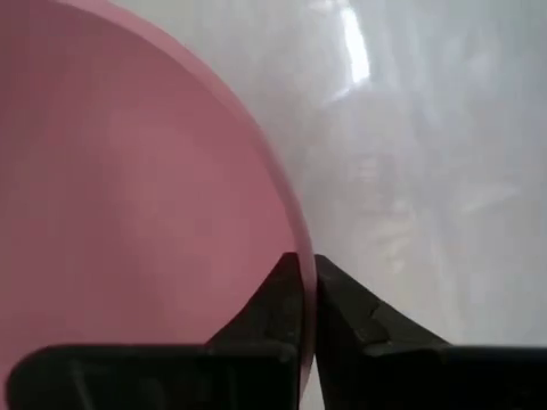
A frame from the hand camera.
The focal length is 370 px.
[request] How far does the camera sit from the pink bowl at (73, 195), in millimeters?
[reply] Roughly 131 mm.
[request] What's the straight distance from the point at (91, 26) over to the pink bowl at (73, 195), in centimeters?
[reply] My estimate is 5.8 cm.
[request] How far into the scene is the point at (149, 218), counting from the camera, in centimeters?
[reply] Estimated at 13.0 cm.
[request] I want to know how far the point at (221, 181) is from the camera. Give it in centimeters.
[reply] Depth: 11.8 cm.
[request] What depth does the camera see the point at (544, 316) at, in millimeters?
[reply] The camera is 197 mm from the point at (544, 316).
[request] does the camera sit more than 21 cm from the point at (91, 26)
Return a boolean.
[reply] false
